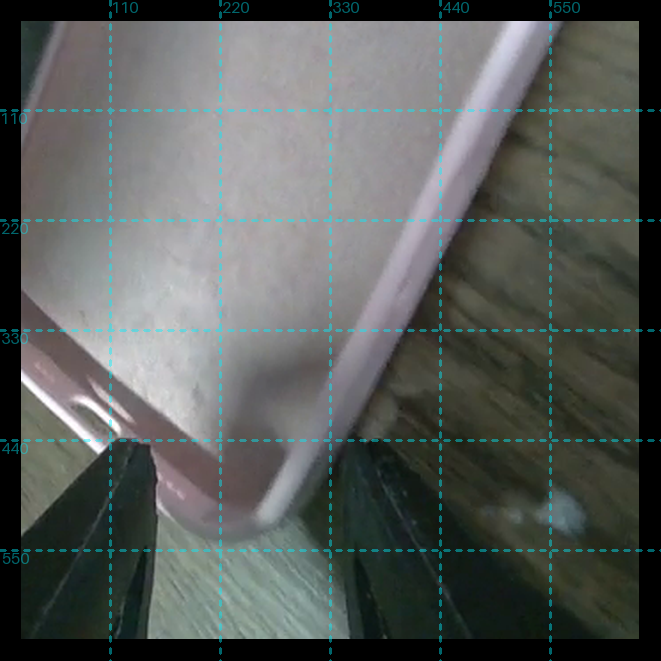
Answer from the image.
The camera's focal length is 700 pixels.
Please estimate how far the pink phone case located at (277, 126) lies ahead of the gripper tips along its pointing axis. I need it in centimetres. 3.1
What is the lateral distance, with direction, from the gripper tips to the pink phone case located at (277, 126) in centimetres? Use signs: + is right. 0.4
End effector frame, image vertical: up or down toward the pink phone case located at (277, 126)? up
